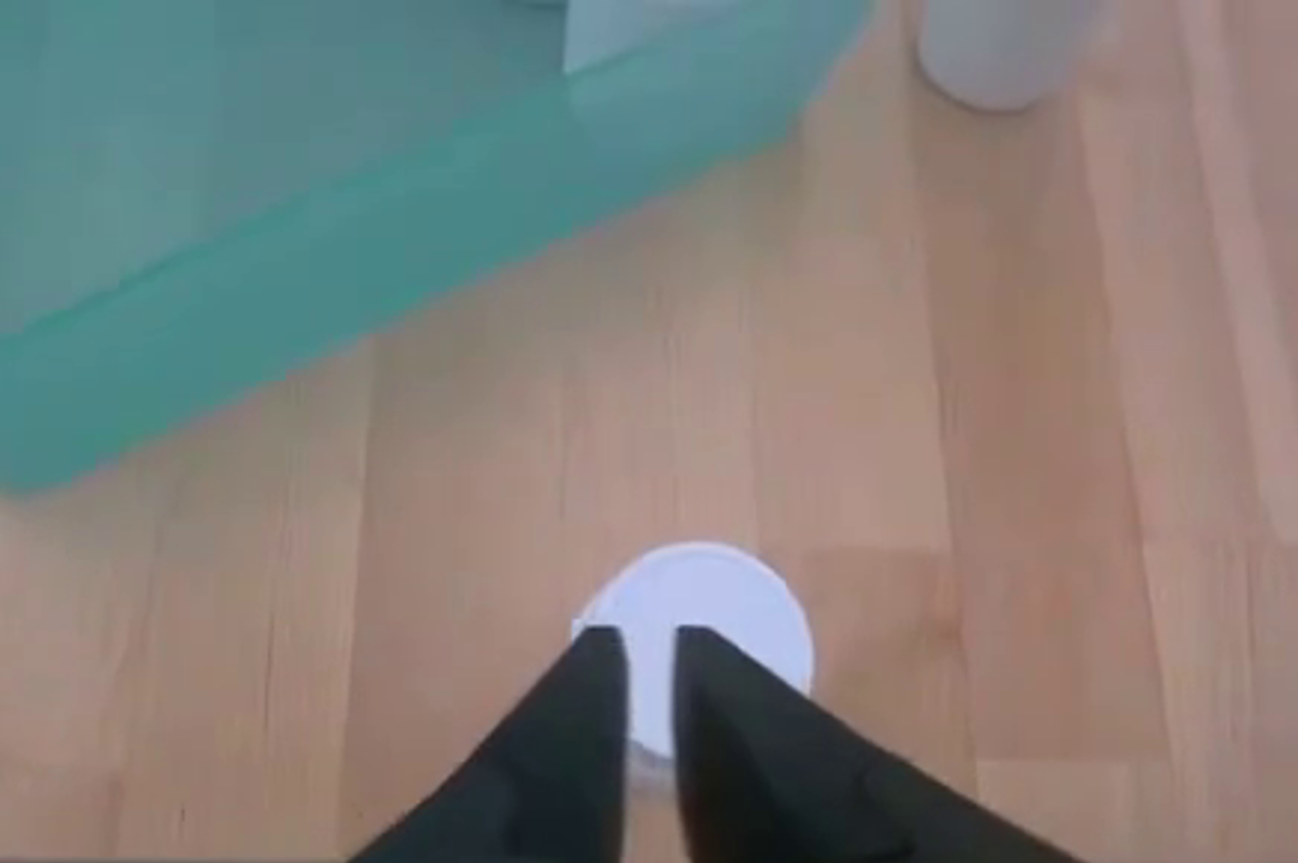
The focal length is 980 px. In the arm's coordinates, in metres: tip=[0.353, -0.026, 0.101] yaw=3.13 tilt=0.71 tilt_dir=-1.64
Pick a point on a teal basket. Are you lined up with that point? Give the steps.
Teal basket: pixel (34, 212)
Spot straight below the gripper: (566, 792)
Error right in the image ≈ -0.134 m
Error up in the image ≈ 0.138 m
Image right, in the arm's axes = (cos(yaw), sin(yaw)) = (cos(3.13), sin(3.13)) = (-1.000, 0.012)
Image up, in the arm's axes = (-sin(yaw), cos(yaw)) = (-0.012, -1.000)
Move = error right × image right + error up × image up = -0.134 × (-1.000, 0.012) + 0.138 × (-0.012, -1.000) = (0.132, -0.140) m
New position = tip + move = (0.353, -0.026) + (0.132, -0.140) = (0.485, -0.166) m
Length of the move = √(0.132² + (-0.140)²) = 0.192 m
Lined up (within 0.02 m)? 0.192 ≥ 0.02, so no
